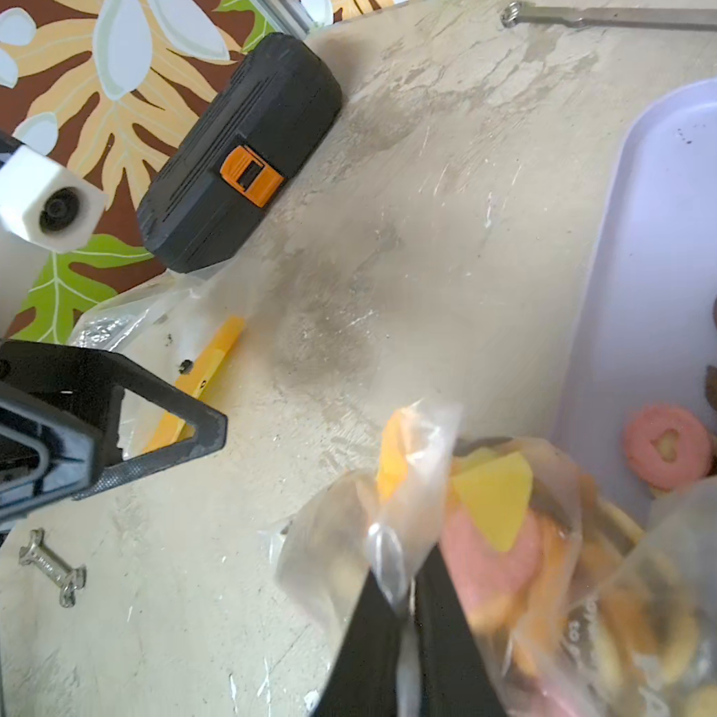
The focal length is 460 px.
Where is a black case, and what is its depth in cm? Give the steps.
Pixel: (241, 157)
Edges: (162, 261), (315, 56)
Size in pixels = sqrt((315 - 162)**2 + (261 - 56)**2) = 256 px
Physical size ~ 23.5 cm
Depth = focal length * physical size / size in pixels = 460 * 23.5 / 256 = 42.2 cm
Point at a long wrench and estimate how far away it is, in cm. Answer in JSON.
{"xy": [696, 19], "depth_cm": 25.8}
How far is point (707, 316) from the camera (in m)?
0.193
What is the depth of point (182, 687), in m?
0.282
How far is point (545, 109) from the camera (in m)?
0.305
